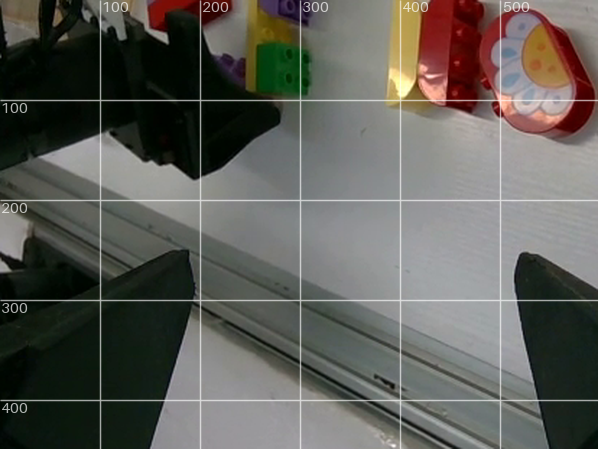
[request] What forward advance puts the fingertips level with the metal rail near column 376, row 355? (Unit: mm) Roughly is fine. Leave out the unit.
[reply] 75
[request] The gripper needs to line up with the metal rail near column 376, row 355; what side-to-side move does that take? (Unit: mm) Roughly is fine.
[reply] 7 right
